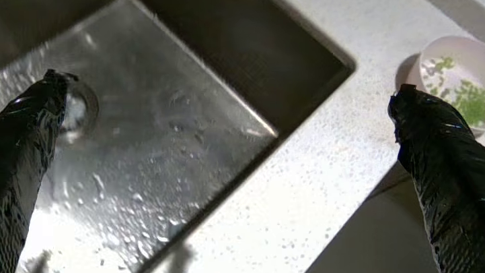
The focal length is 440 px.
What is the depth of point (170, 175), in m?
0.660
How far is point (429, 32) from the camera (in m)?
0.550
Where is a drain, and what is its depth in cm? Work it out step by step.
Position in the image: (82, 101)
Opposite edges: (75, 139), (85, 84)
Size in pixels = sqrt((85 - 75)**2 + (139 - 84)**2) = 56 px
Actual size ~ 9.0 cm
Distance = focal length * actual size / size in pixels = 440 * 9.0 / 56 = 70.7 cm
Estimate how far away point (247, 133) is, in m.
0.704
